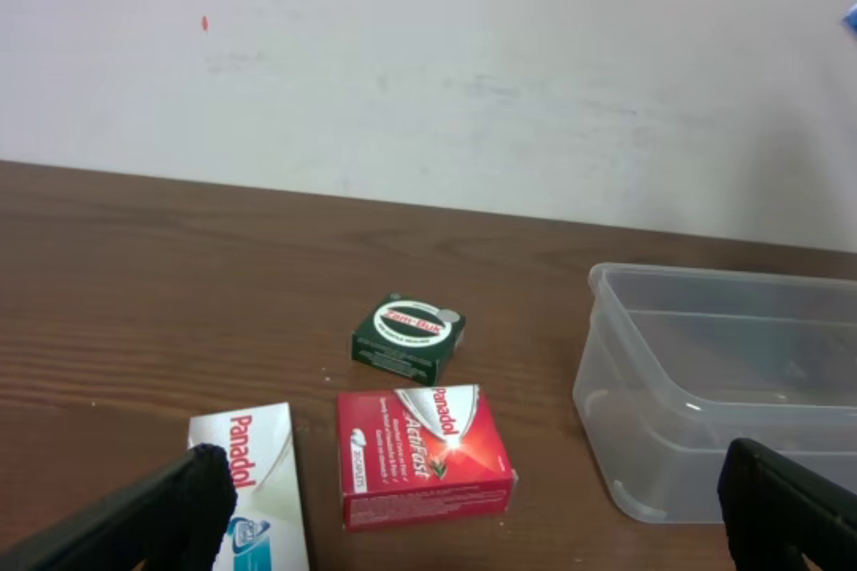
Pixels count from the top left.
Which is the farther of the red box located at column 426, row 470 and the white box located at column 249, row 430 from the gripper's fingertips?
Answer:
white box
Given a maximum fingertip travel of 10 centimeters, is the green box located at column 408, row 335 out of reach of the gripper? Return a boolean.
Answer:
True
